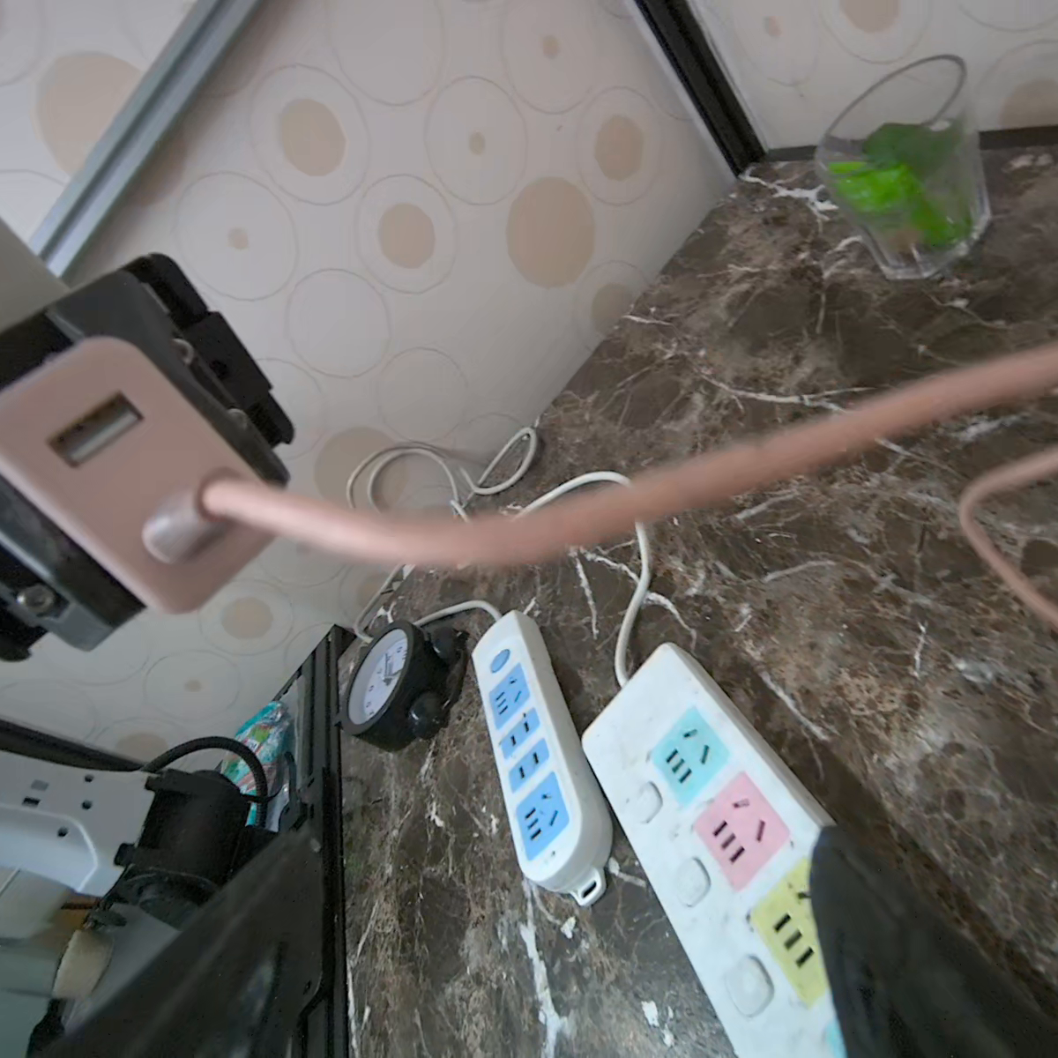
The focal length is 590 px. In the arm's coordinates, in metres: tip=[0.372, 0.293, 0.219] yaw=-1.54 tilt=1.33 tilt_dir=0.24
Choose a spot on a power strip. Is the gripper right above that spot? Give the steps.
Power strip: pixel (719, 817)
Spot straight below the gripper: (946, 1030)
Gap right in the image ≈ -0.056 m
Gap up in the image ≈ 0.072 m
Image right, in the arm's axes = (cos(yaw), sin(yaw)) = (cos(-1.54), sin(-1.54)) = (0.031, -1.000)
Image up, in the arm's axes = (-sin(yaw), cos(yaw)) = (1.000, 0.031)
Move = gap right * image right + gap up * image up = -0.056 * (0.031, -1.000) + 0.072 * (1.000, 0.031) = (0.070, 0.058) m
New position = tip + move = (0.372, 0.293) + (0.070, 0.058) = (0.442, 0.351) m
Length of the move = sqrt(0.070^2 + 0.058^2) = 0.091 m
Lined up (within 0.02 m)? 0.091 >= 0.02, so no
